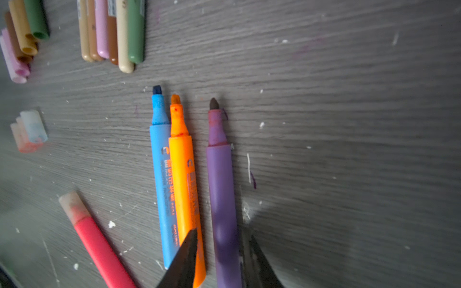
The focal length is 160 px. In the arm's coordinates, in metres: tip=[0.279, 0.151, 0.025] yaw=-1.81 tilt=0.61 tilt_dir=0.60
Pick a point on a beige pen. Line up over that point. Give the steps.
Beige pen: pixel (125, 65)
Going straight down, the gripper lands at: (218, 237)
Error right in the image ≈ -0.078 m
Error up in the image ≈ 0.104 m
Image right, in the arm's axes = (cos(yaw), sin(yaw)) = (cos(-1.81), sin(-1.81)) = (-0.237, -0.972)
Image up, in the arm's axes = (-sin(yaw), cos(yaw)) = (0.972, -0.237)
Move = error right · image right + error up · image up = -0.078 · (-0.237, -0.972) + 0.104 · (0.972, -0.237) = (0.120, 0.051) m
New position = tip + move = (0.279, 0.151) + (0.120, 0.051) = (0.399, 0.202) m
Distance to move = √(0.120² + 0.051²) = 0.130 m
Already lined up (within 0.02 m)? 0.130 ≥ 0.02, so no
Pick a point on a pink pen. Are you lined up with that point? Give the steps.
Pink pen: pixel (101, 15)
Going straight down, the gripper lands at: (218, 237)
Error right in the image ≈ -0.100 m
Error up in the image ≈ 0.142 m
Image right, in the arm's axes = (cos(yaw), sin(yaw)) = (cos(-1.81), sin(-1.81)) = (-0.237, -0.972)
Image up, in the arm's axes = (-sin(yaw), cos(yaw)) = (0.972, -0.237)
Move = error right · image right + error up · image up = -0.100 · (-0.237, -0.972) + 0.142 · (0.972, -0.237) = (0.162, 0.064) m
New position = tip + move = (0.279, 0.151) + (0.162, 0.064) = (0.441, 0.215) m
Distance to move = √(0.162² + 0.064²) = 0.174 m
Lined up (within 0.02 m)? 0.174 ≥ 0.02, so no
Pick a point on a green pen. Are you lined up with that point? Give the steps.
Green pen: pixel (36, 11)
Going straight down, the gripper lands at: (218, 237)
Error right in the image ≈ -0.211 m
Error up in the image ≈ 0.178 m
Image right, in the arm's axes = (cos(yaw), sin(yaw)) = (cos(-1.81), sin(-1.81)) = (-0.237, -0.972)
Image up, in the arm's axes = (-sin(yaw), cos(yaw)) = (0.972, -0.237)
Move = error right · image right + error up · image up = -0.211 · (-0.237, -0.972) + 0.178 · (0.972, -0.237) = (0.223, 0.163) m
New position = tip + move = (0.279, 0.151) + (0.223, 0.163) = (0.502, 0.314) m
Distance to move = √(0.223² + 0.163²) = 0.276 m
Lined up (within 0.02 m)? 0.276 ≥ 0.02, so no
